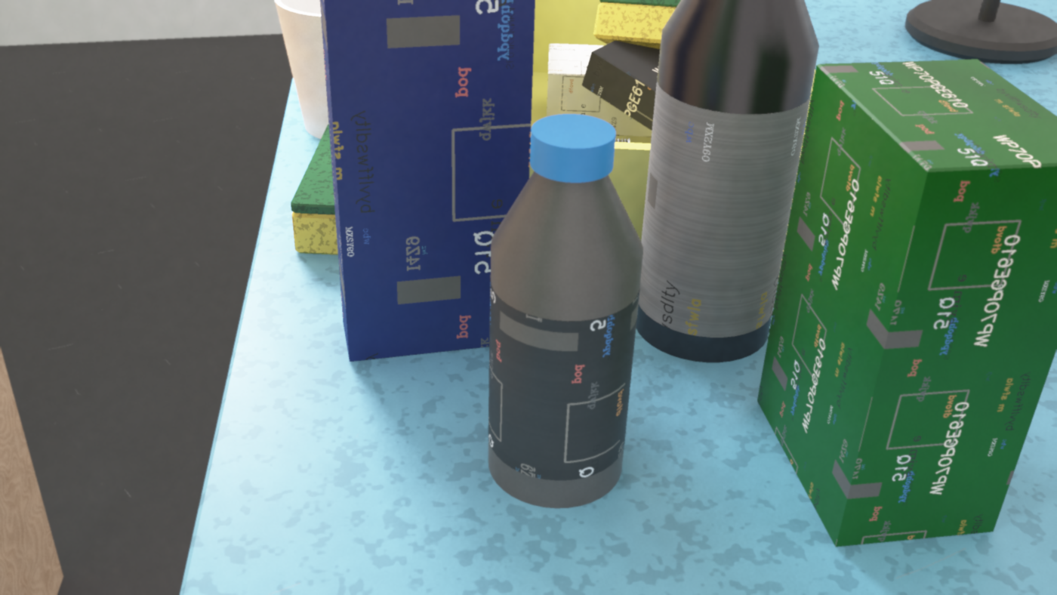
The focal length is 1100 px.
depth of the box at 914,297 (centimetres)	37.3
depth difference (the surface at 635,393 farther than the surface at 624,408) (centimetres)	7.3
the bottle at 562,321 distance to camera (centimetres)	40.0
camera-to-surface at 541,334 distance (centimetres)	40.4
